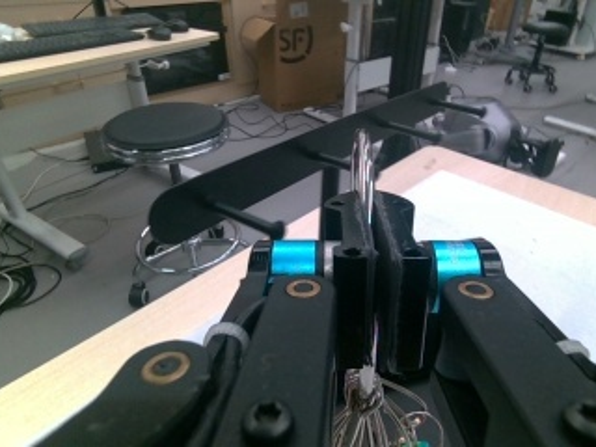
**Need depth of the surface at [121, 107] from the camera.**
I'd say 1654 mm.

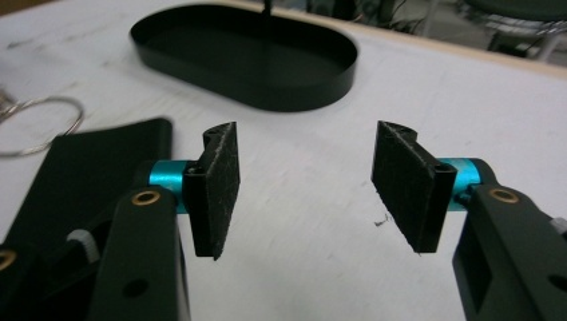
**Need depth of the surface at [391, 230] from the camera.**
I'd say 189 mm.

